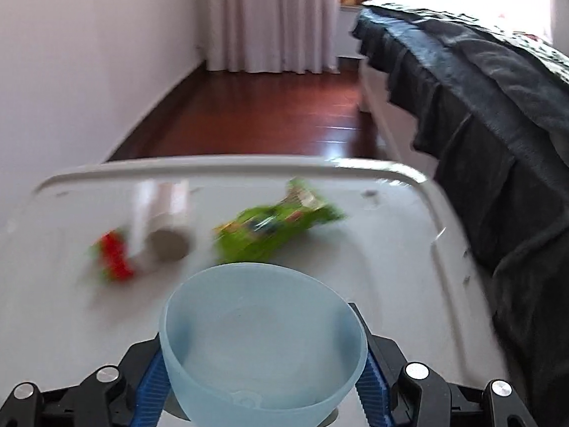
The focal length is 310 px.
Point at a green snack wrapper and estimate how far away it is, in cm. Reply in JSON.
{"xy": [259, 230], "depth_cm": 28.0}
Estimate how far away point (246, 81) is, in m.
1.673
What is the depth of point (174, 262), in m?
0.311
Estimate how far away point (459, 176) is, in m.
0.361
